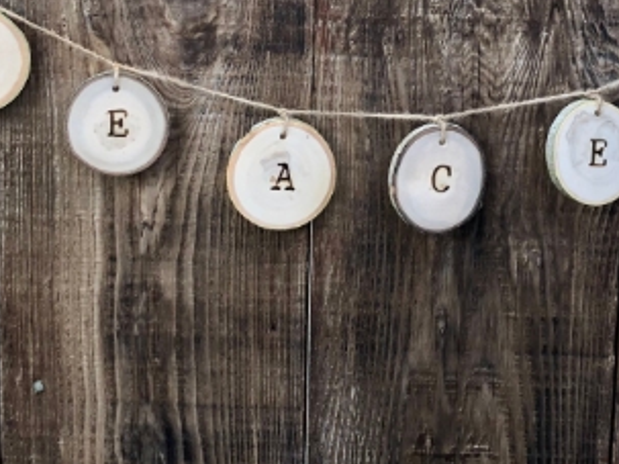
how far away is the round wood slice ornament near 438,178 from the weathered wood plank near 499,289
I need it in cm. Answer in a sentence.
Between the weathered wood plank near 499,289 and the round wood slice ornament near 438,178, the distance is 8.3 cm.
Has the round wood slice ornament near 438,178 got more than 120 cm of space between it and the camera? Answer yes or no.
No.
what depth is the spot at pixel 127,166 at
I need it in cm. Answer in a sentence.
The spot at pixel 127,166 lies at roughly 89.4 cm from the camera.
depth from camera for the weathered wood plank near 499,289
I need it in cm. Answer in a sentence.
From where the picture was taken, the weathered wood plank near 499,289 is about 92.4 cm away.
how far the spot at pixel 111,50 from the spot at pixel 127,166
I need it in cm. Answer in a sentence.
The actual distance between the spot at pixel 111,50 and the spot at pixel 127,166 is close to 6.9 cm.
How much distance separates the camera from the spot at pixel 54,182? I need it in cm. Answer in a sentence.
The spot at pixel 54,182 appears at a camera distance of 90.5 cm.
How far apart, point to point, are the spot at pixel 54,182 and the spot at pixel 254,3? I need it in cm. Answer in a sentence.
The estimated distance from the spot at pixel 254,3 to the spot at pixel 54,182 is 16.0 cm.
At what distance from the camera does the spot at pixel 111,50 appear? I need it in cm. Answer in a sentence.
The camera is separated from the spot at pixel 111,50 by 89.7 cm.
